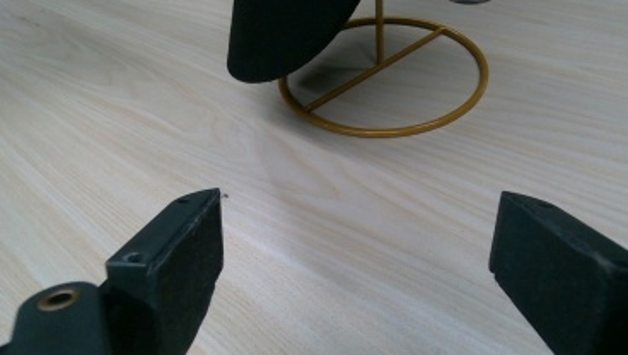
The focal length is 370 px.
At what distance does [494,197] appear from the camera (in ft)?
0.66

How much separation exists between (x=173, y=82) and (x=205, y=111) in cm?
5.7

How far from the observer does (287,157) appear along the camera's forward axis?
23.9cm

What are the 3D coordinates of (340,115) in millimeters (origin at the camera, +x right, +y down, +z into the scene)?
(19, -44, 261)

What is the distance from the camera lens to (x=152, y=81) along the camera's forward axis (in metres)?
0.32

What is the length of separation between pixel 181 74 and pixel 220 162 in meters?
0.12

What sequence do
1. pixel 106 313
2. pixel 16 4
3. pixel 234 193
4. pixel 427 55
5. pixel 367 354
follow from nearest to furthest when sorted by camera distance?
pixel 106 313, pixel 367 354, pixel 234 193, pixel 427 55, pixel 16 4

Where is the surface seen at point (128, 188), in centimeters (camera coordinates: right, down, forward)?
(-11.8, 0.7, 23.8)

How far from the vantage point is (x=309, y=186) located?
221 mm

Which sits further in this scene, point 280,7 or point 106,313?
point 280,7

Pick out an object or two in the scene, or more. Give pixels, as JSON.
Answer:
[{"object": "gold wire stand", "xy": [383, 72]}]

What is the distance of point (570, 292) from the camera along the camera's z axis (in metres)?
0.07

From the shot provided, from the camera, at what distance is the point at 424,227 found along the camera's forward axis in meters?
0.19

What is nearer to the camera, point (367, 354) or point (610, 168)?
point (367, 354)

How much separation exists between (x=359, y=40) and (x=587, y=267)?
29.3cm

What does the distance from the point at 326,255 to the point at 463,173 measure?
0.09m

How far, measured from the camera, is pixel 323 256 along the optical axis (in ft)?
0.62

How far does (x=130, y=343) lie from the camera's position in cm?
6.3
